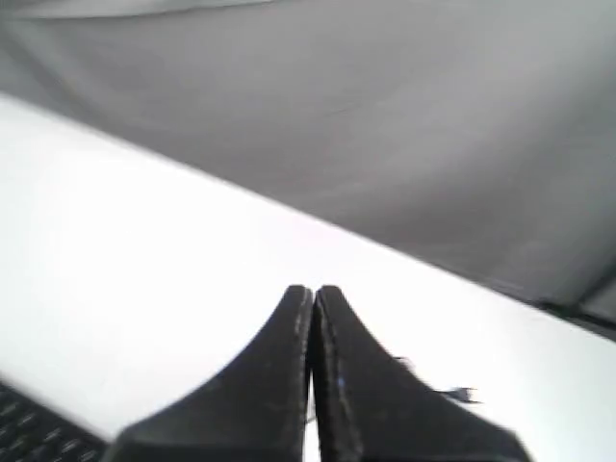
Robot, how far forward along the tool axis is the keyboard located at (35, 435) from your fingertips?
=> Around 232 mm
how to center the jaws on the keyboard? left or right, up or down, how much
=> 242 mm left, 263 mm down
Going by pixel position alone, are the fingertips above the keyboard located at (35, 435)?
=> Yes
